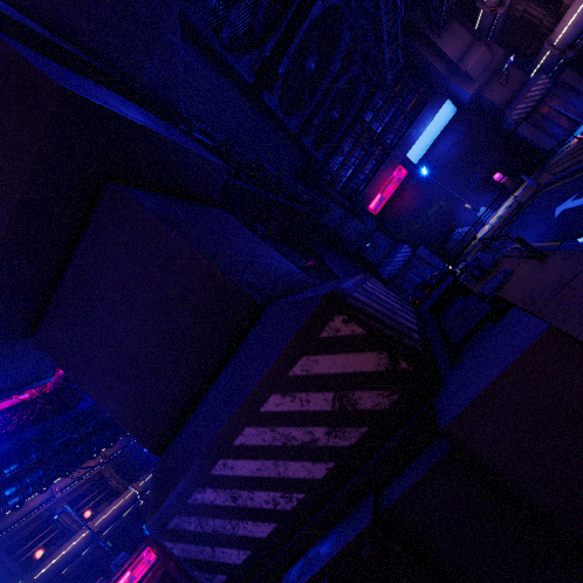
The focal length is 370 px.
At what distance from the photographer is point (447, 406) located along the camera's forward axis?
81.1 inches

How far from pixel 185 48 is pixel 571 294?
42.0 ft

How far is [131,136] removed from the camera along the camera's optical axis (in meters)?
3.75

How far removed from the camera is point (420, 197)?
3011 centimetres

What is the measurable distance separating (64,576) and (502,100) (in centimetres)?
4298

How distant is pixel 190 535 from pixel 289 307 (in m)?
2.18

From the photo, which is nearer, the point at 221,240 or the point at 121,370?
the point at 121,370

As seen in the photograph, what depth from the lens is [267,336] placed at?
9.49 ft

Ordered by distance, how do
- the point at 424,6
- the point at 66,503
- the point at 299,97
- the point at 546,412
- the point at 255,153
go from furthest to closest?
1. the point at 66,503
2. the point at 424,6
3. the point at 255,153
4. the point at 299,97
5. the point at 546,412

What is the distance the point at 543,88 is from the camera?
24561 mm

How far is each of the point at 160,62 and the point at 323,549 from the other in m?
5.74

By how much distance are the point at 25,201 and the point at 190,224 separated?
1.41 meters

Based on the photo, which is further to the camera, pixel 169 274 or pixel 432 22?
pixel 432 22

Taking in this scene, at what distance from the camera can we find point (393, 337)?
2720 millimetres

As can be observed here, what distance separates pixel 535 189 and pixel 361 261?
12656mm

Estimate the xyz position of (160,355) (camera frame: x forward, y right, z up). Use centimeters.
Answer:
(346, -123, -61)

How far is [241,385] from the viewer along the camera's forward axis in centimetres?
291

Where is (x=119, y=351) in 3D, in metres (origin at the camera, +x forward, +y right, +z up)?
(3.60, -1.68, -0.60)

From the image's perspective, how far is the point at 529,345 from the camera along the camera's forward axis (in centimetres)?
177

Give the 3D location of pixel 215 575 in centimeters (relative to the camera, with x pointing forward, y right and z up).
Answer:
(305, -65, -245)

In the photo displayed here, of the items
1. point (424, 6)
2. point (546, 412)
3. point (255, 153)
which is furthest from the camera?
point (424, 6)

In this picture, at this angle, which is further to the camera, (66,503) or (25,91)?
(66,503)

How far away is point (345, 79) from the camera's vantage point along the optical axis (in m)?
20.7
